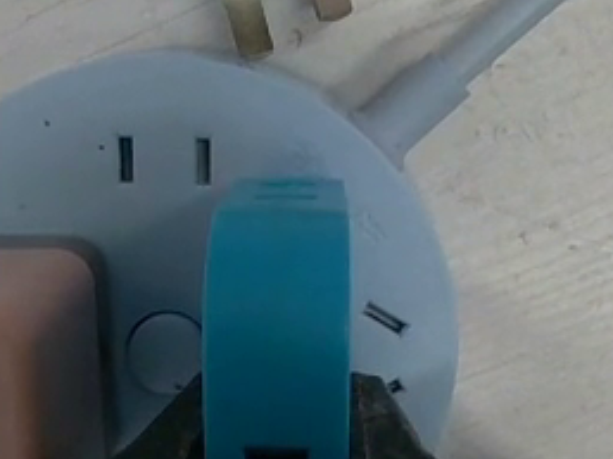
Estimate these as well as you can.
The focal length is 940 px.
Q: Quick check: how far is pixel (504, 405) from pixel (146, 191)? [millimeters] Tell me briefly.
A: About 88 mm, straight-line.
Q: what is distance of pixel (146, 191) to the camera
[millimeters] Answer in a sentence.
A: Its depth is about 155 mm.
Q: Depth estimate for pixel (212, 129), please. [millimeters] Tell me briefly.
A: 154 mm from the camera.
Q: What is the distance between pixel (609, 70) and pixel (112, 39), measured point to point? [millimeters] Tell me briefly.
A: Around 95 mm, point to point.
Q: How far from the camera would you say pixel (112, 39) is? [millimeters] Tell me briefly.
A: Depth: 179 mm.
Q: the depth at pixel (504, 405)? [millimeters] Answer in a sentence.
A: It's roughly 192 mm from the lens.
